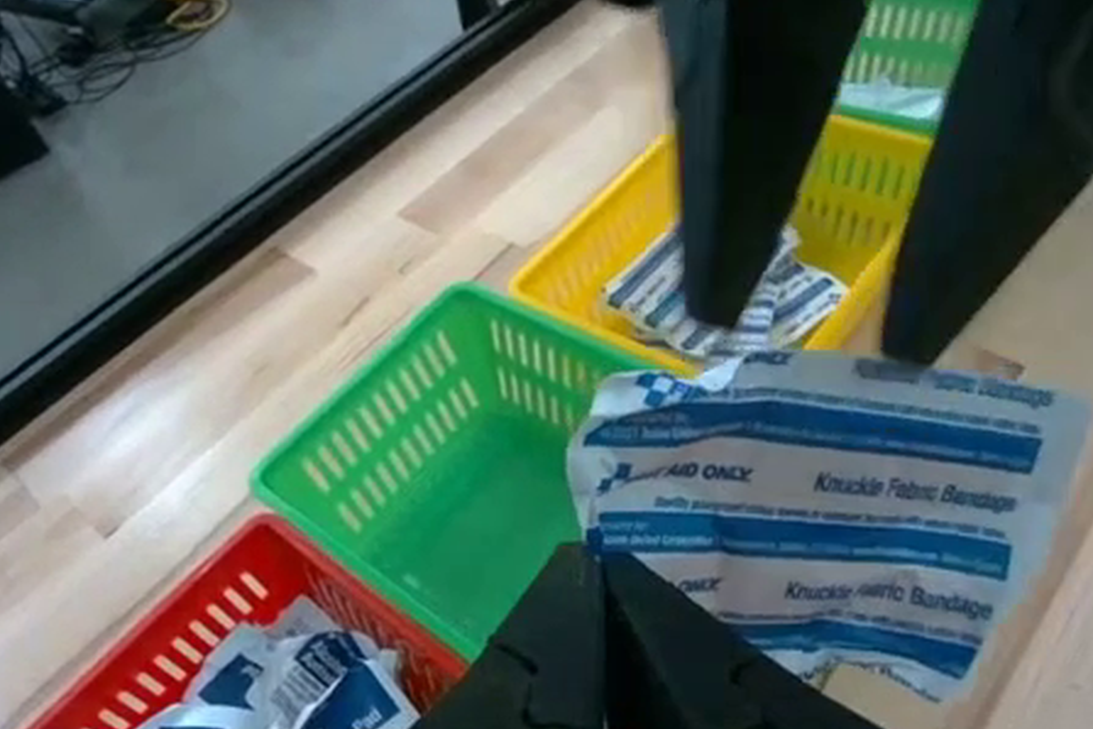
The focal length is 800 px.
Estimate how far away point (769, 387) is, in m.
0.11
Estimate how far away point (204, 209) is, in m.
2.07
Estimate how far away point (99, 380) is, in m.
0.40
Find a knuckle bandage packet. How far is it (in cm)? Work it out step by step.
Location: (830, 485)
Edge pixels: (567, 463), (1045, 553)
Size in the image = sqrt((1045 - 567)**2 + (553 - 463)**2) = 486 px
Physical size ~ 7.0 cm
Distance from the camera = focal length * physical size / size in the image = 800 * 7.0 / 486 = 11.5 cm
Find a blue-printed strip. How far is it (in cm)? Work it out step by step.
Location: (634, 532)
Edge pixels: (601, 528), (1008, 556)
Size in the image = sqrt((1008 - 601)**2 + (556 - 528)**2) = 408 px
Physical size ~ 5.9 cm
Distance from the camera = focal length * physical size / size in the image = 800 * 5.9 / 408 = 11.6 cm
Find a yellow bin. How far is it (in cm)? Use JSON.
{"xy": [866, 160], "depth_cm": 32.6}
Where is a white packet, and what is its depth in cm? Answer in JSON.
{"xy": [189, 727], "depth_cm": 21.9}
